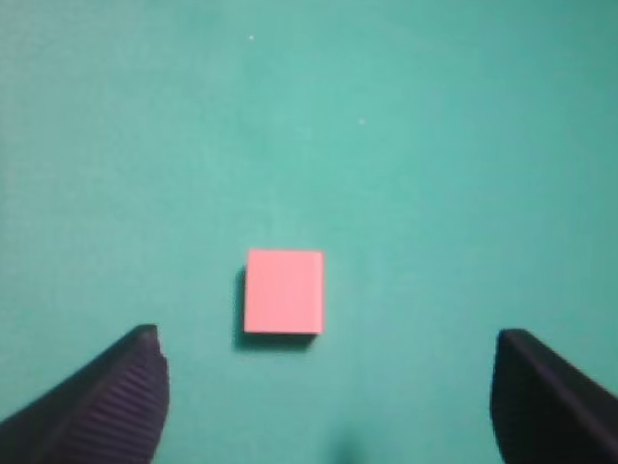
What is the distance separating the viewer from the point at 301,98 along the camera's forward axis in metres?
0.255

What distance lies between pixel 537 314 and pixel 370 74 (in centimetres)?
12.8

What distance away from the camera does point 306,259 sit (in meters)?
0.211

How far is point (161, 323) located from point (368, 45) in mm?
154

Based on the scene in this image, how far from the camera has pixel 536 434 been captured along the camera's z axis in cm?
9.8

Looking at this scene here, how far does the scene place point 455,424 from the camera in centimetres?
23.0

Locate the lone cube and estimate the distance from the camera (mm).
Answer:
(284, 289), 209 mm

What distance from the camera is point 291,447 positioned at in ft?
0.746

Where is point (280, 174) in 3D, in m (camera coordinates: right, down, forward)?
(-0.012, -0.025, 0.247)

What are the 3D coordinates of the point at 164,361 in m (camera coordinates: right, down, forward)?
(-0.029, 0.026, 0.120)

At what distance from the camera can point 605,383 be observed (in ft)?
0.776

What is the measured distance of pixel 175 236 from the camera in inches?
9.52

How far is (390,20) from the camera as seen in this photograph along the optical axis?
0.863ft

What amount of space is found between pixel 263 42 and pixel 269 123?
0.041 metres
